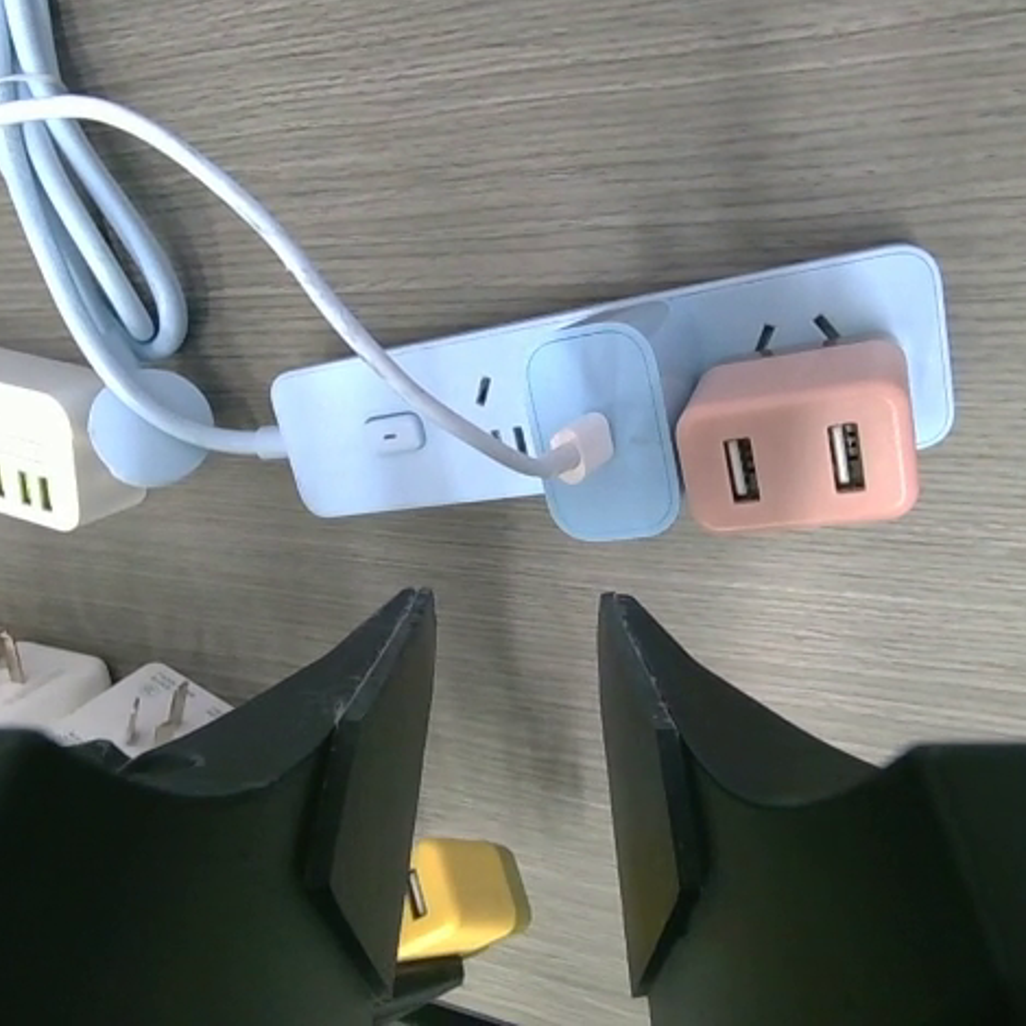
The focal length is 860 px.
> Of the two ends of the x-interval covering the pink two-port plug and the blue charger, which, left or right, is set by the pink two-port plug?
right
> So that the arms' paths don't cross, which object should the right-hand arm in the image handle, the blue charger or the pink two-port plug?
the pink two-port plug
